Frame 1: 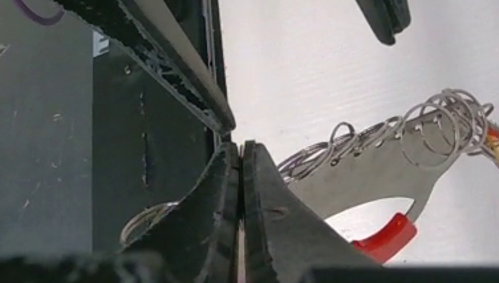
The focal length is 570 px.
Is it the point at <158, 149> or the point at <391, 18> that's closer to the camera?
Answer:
the point at <391, 18>
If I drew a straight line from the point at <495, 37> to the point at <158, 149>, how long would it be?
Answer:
~27.4cm
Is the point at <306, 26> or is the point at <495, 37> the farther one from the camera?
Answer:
the point at <306, 26>
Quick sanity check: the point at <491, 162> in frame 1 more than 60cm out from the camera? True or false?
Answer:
false
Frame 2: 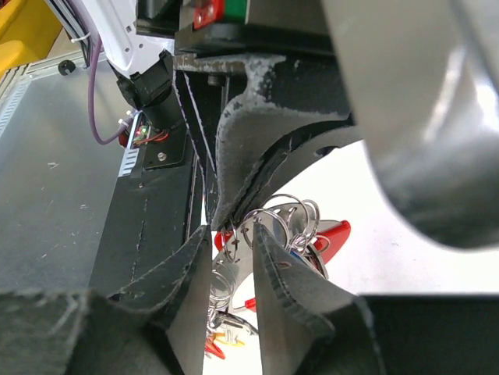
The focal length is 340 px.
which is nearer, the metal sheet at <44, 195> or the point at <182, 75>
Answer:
the point at <182, 75>
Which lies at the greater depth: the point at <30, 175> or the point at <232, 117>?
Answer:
the point at <30, 175>
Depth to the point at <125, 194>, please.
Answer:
~50.9cm
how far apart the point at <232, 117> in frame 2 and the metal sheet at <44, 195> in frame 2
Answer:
~59.1cm
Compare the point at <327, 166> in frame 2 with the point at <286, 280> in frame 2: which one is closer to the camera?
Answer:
the point at <286, 280> in frame 2
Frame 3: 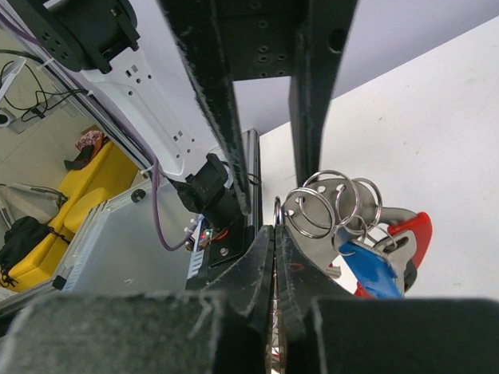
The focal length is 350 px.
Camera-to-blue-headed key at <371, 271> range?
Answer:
~16.4cm
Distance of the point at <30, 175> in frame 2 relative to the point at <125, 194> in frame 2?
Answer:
~23.7cm
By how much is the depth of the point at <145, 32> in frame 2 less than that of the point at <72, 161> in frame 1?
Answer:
41.5cm
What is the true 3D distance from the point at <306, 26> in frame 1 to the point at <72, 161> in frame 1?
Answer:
~26.3cm
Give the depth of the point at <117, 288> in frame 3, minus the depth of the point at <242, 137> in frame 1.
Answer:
25.5cm
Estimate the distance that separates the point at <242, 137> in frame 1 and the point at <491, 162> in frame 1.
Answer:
~18.1cm
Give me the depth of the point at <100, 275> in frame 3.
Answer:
~76.5cm
